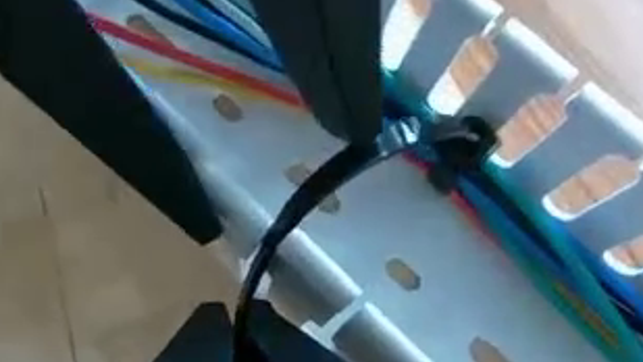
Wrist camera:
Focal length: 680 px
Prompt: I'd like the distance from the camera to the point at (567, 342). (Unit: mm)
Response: 142 mm

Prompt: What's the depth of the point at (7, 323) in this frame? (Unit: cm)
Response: 12.2 cm

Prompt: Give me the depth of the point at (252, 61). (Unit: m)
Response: 0.140 m

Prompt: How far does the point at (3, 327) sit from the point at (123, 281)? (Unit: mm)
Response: 25 mm

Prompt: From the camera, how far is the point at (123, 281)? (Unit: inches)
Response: 5.1 in

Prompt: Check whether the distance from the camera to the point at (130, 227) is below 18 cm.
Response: Yep

